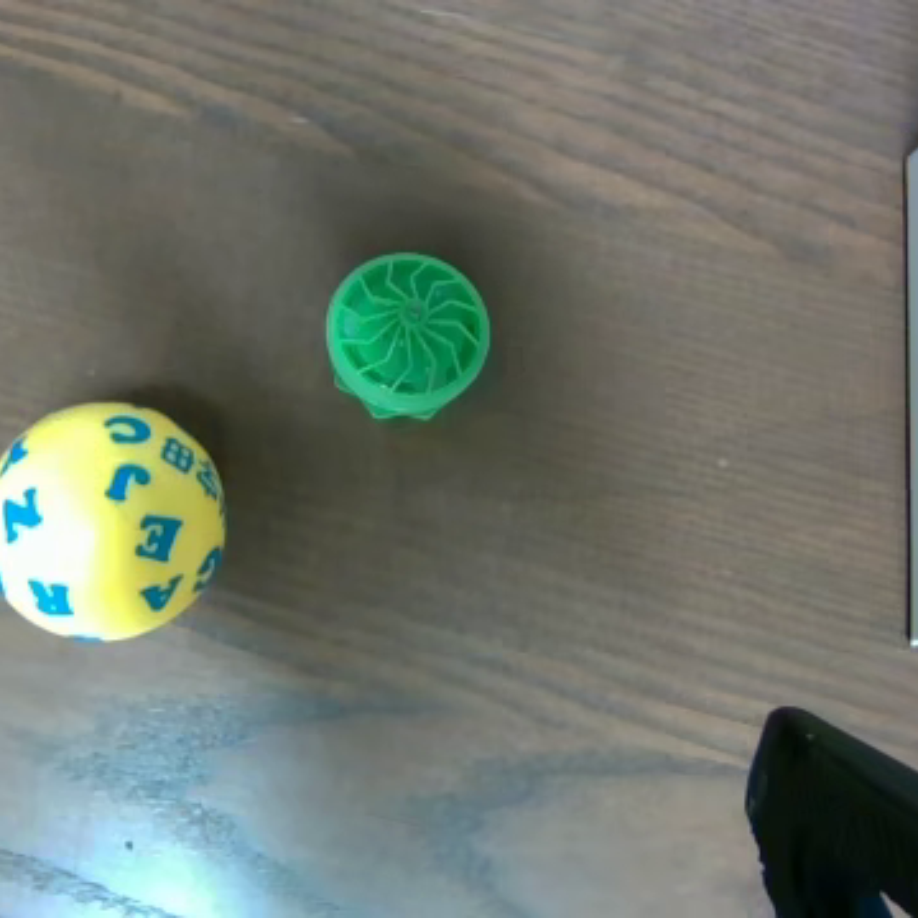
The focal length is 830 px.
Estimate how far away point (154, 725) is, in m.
0.254
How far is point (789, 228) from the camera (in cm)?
30.7
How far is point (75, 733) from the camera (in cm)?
25.2
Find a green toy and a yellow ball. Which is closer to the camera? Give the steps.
Green toy: at (409, 335), depth ≈ 25.7 cm
Yellow ball: at (103, 498), depth ≈ 20.4 cm
Depths: 20.4 < 25.7
Answer: yellow ball
